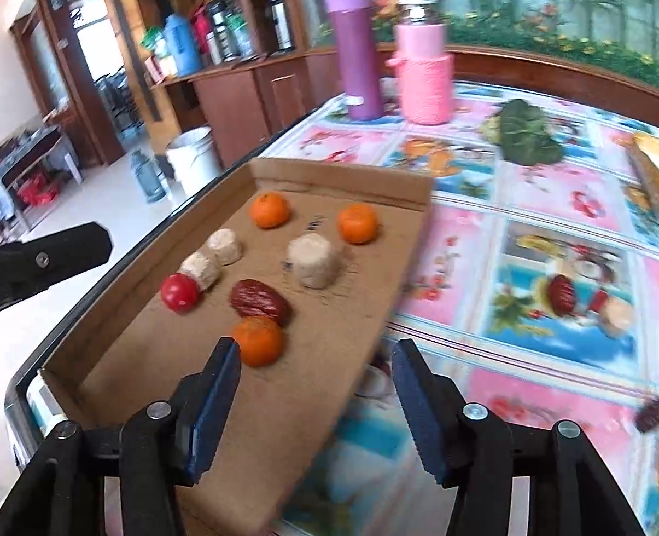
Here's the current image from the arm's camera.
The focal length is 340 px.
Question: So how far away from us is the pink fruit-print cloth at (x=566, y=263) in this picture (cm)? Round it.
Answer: 22 centimetres

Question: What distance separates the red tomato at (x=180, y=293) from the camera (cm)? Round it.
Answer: 23 centimetres

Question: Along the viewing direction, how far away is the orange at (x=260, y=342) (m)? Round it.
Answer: 0.19 metres

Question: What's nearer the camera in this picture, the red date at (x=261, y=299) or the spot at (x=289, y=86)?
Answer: the red date at (x=261, y=299)

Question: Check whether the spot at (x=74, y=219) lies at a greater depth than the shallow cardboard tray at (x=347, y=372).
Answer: yes

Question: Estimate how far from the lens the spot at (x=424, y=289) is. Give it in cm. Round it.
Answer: 23 centimetres

